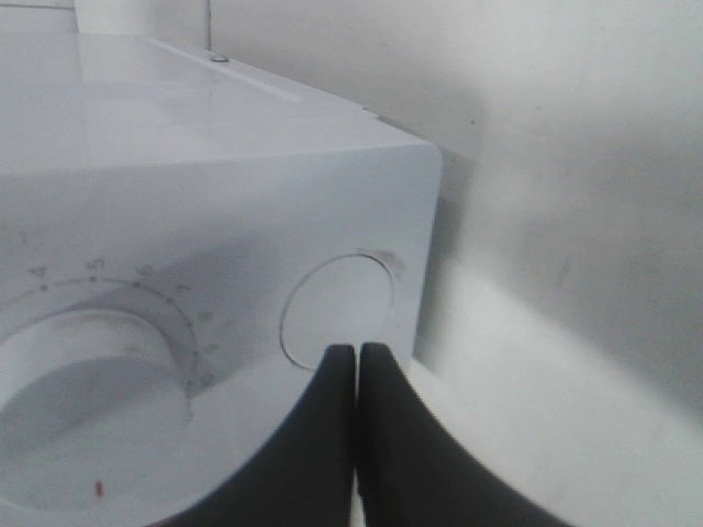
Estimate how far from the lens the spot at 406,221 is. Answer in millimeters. 149 millimeters.
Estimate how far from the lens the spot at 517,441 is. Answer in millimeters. 162 millimeters.
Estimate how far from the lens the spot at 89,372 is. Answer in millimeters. 100 millimeters.
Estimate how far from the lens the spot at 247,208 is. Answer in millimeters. 122 millimeters.
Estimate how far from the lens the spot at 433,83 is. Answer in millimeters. 173 millimeters.
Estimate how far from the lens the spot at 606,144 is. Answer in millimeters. 125 millimeters.
